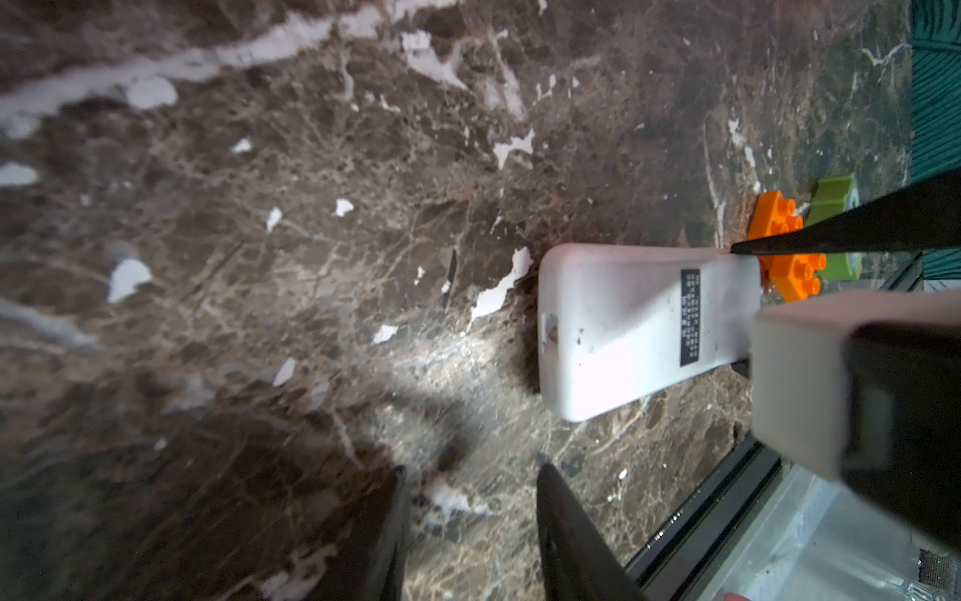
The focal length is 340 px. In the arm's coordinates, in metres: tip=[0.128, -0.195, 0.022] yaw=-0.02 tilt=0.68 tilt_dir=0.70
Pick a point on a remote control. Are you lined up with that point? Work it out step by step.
Remote control: pixel (623, 333)
Spot straight below the gripper: (442, 461)
Gap right in the picture ≈ 0.060 m
Gap up in the picture ≈ 0.035 m
Picture right, in the arm's axes = (cos(yaw), sin(yaw)) = (cos(-0.02), sin(-0.02)) = (1.000, -0.020)
Picture up, in the arm's axes = (-sin(yaw), cos(yaw)) = (0.020, 1.000)
Move = gap right × picture right + gap up × picture up = 0.060 × (1.000, -0.020) + 0.035 × (0.020, 1.000) = (0.061, 0.034) m
Target = tip + move = (0.128, -0.195) + (0.061, 0.034) = (0.189, -0.161) m
Length of the move = √(0.061² + 0.034²) = 0.070 m
Lined up (within 0.02 m)? 0.070 ≥ 0.02, so no
